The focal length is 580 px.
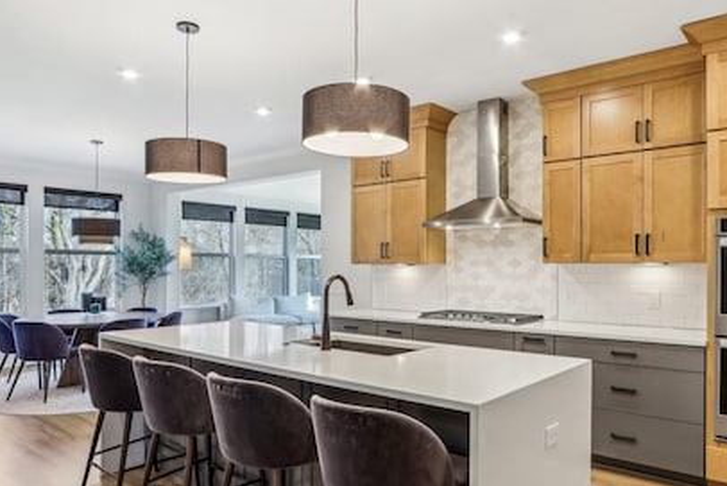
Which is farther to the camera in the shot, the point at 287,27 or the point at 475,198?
the point at 475,198

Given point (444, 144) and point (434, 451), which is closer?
point (434, 451)

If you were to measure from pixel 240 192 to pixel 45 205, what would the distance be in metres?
2.72

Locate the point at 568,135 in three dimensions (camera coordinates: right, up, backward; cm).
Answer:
(151, 78, -422)

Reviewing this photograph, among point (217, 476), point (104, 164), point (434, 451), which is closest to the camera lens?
point (434, 451)

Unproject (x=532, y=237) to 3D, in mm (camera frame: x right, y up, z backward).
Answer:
(1404, 41, -4737)

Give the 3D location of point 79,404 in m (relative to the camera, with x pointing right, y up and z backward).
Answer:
(-2.69, -1.54, -5.56)

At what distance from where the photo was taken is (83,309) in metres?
7.64

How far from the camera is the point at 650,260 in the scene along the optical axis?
3795 millimetres

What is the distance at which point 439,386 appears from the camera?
1984 mm

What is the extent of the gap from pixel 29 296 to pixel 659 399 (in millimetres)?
7529

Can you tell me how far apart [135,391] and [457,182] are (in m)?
3.24

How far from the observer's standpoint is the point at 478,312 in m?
4.83

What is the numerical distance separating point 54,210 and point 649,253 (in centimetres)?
748

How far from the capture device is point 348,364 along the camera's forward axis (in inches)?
95.5

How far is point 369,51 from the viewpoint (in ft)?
12.5

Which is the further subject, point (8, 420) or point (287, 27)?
point (8, 420)

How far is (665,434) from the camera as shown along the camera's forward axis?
3390 millimetres

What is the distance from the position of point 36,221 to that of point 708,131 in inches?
306

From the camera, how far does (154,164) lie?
3410 millimetres

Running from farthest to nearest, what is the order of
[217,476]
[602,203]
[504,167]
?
[504,167] > [602,203] > [217,476]

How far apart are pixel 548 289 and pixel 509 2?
2342mm

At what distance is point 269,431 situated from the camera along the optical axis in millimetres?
2171
